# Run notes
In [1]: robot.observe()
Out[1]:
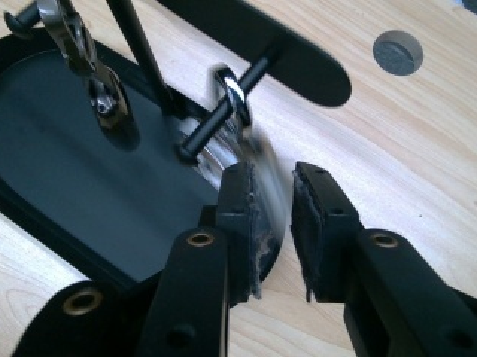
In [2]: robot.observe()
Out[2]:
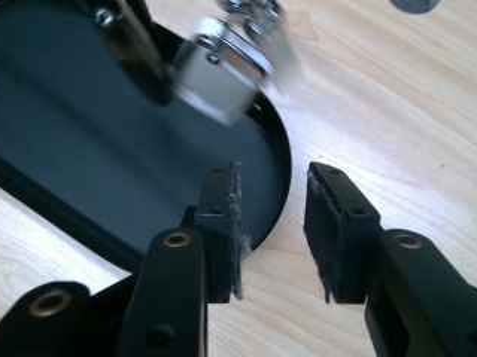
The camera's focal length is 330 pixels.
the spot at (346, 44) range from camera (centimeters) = 26.5
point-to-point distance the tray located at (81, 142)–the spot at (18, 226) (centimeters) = 7.7
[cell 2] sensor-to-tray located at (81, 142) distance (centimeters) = 24.9
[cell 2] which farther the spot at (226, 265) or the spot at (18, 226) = spot at (18, 226)
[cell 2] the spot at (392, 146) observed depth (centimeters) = 24.9
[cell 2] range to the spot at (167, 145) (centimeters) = 24.8
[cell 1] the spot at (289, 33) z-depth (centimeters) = 8.3
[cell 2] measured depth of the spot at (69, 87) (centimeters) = 25.7
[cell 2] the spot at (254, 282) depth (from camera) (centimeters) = 23.1
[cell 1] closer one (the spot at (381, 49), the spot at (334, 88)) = spot at (334, 88)
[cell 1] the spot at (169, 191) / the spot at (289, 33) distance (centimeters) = 21.1
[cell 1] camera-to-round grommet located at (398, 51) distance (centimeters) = 30.7
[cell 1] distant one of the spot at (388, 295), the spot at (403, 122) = spot at (403, 122)
